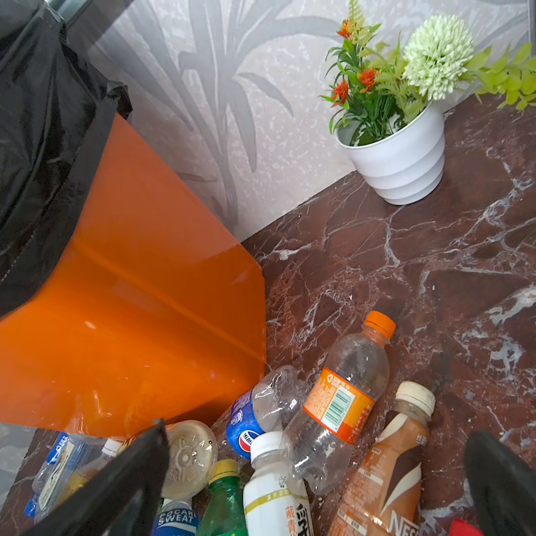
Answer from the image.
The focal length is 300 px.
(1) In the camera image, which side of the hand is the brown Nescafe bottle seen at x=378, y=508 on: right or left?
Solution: Right
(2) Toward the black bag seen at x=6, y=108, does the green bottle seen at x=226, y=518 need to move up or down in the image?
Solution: Up
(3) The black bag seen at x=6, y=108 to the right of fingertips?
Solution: No
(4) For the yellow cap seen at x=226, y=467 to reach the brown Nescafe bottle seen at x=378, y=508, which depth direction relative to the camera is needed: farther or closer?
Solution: Closer
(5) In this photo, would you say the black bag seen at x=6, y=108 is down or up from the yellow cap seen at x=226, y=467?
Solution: Up
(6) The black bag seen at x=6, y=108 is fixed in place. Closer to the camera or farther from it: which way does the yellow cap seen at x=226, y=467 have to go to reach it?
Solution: Closer
